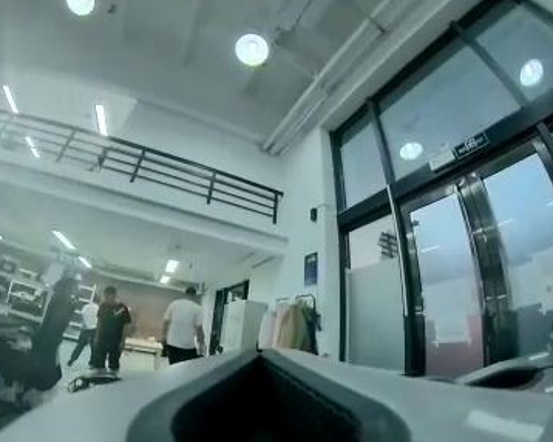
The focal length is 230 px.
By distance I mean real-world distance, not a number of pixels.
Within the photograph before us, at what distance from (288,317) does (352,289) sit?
0.876 meters

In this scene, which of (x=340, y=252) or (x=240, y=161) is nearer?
(x=340, y=252)

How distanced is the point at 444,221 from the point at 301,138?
2.963 m

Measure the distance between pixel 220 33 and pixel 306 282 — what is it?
4475mm

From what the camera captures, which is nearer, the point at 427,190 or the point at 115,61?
the point at 427,190

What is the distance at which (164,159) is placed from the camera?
3.479 m

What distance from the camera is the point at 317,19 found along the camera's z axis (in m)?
2.789

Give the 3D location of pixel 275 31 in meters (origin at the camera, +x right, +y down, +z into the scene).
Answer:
(0.042, -2.964, 3.101)

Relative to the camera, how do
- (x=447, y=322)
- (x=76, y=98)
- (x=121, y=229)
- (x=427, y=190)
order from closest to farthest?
(x=447, y=322) → (x=427, y=190) → (x=121, y=229) → (x=76, y=98)

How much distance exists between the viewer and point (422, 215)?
2.169 meters

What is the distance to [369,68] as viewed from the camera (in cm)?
290.2

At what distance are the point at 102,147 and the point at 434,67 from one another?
4.733 metres

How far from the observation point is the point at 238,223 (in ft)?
11.266

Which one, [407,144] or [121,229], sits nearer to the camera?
[407,144]

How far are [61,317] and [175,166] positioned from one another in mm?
2811

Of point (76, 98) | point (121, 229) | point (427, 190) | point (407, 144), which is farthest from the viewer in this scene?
point (76, 98)

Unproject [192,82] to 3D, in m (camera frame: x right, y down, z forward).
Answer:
(-1.626, -2.790, 4.098)

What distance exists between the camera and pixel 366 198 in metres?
2.973

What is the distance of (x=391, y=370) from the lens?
6.276 ft

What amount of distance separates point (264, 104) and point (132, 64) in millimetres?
2796

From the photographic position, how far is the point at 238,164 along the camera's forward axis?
421.5cm

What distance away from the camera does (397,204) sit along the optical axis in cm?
243.2

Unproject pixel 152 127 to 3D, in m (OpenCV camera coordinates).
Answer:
(-2.150, -1.675, 3.610)
